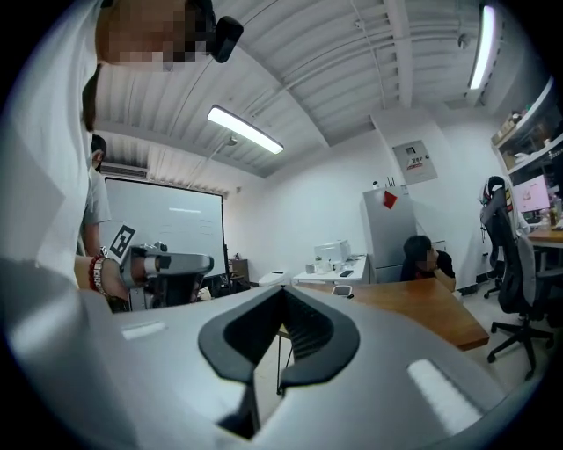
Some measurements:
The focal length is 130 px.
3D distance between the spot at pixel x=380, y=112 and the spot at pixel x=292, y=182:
208 centimetres
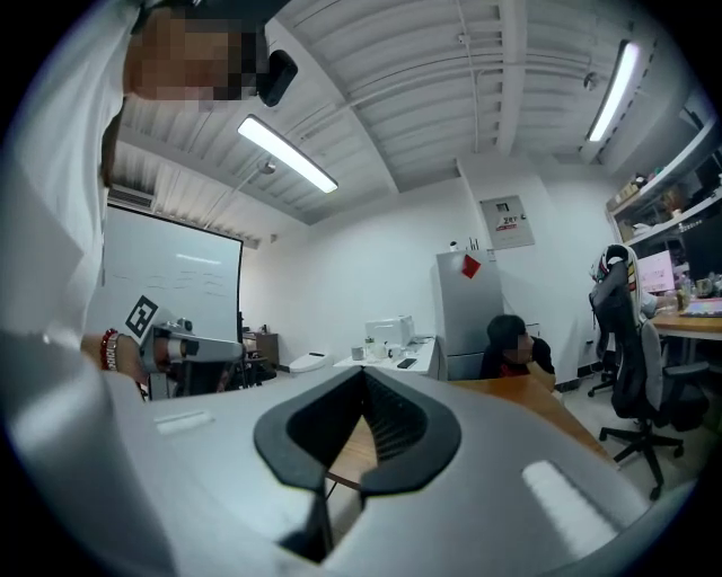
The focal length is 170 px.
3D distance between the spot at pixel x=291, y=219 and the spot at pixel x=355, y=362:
266 centimetres
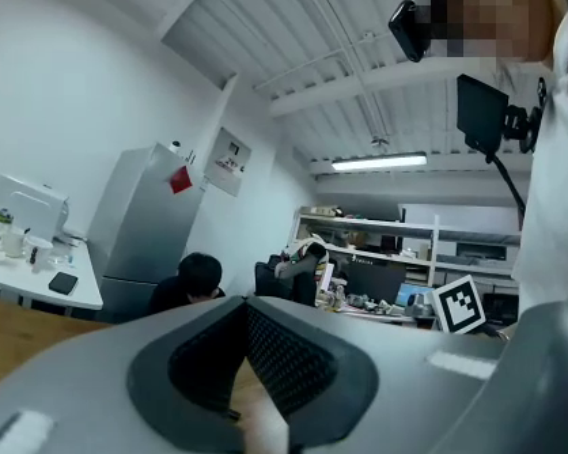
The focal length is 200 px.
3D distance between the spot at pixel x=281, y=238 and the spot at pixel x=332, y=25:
270 centimetres
